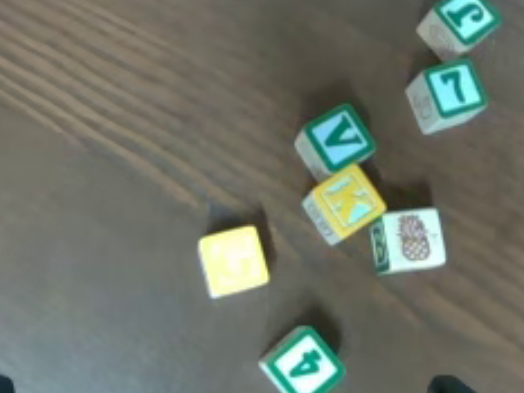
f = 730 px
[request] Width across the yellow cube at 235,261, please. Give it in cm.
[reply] About 3.2 cm, judging by the image.
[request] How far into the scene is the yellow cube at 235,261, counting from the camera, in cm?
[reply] Roughly 37.2 cm from the viewpoint.
